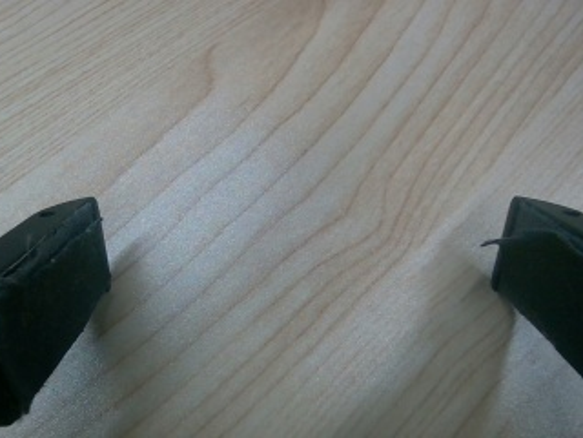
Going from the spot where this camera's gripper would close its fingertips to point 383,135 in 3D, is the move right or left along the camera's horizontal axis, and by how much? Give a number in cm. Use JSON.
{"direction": "right", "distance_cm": 2.2}

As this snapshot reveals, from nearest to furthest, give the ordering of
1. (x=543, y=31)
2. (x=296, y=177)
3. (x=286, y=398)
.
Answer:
(x=286, y=398)
(x=296, y=177)
(x=543, y=31)

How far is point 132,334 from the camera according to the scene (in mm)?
91

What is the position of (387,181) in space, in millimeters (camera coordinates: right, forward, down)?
(26, 111, -10)

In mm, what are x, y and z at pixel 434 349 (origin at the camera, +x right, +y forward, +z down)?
(33, 94, 30)

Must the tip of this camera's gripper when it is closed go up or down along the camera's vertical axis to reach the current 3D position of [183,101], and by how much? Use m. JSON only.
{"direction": "up", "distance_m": 0.038}

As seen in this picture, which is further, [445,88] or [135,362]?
[445,88]

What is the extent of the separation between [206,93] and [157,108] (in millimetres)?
15

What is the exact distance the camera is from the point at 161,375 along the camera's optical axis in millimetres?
88

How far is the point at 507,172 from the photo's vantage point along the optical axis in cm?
11.4

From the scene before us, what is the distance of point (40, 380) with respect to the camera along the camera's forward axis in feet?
0.20

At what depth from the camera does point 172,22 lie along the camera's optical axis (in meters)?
0.13

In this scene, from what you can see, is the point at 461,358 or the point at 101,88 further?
the point at 101,88

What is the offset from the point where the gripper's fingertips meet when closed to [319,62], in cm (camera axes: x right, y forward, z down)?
(0.5, 1.4, -5.1)

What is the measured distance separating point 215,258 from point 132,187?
1.24 inches

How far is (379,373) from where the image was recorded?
91 mm

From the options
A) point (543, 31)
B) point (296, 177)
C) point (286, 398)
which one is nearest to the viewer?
point (286, 398)

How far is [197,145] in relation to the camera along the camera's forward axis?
11.2 centimetres

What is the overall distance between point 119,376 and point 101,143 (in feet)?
0.21

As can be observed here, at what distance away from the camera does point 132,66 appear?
0.12m

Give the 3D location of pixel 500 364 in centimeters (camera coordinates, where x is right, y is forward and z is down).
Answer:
(4.8, 9.3, 3.4)

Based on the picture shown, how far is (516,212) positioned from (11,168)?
0.419 ft

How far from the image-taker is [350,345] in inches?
3.67

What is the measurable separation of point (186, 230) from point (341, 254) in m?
0.04

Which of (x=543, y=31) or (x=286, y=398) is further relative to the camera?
(x=543, y=31)

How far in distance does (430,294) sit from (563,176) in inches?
2.14

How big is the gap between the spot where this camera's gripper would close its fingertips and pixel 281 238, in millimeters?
12
